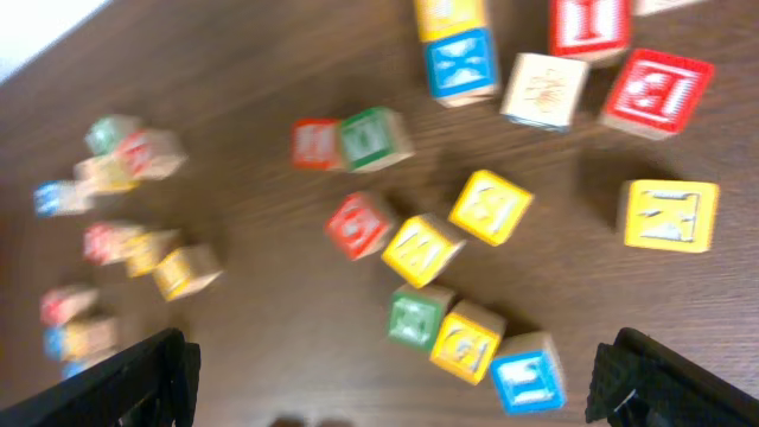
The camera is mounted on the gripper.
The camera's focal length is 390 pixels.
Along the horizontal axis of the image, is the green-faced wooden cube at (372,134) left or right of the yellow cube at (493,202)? left
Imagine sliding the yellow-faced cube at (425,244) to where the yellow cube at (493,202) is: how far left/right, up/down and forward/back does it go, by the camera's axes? right by 0.034 m, then up by 0.024 m, then back by 0.017 m
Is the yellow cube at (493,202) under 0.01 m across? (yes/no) no
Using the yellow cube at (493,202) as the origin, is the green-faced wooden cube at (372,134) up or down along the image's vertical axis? up
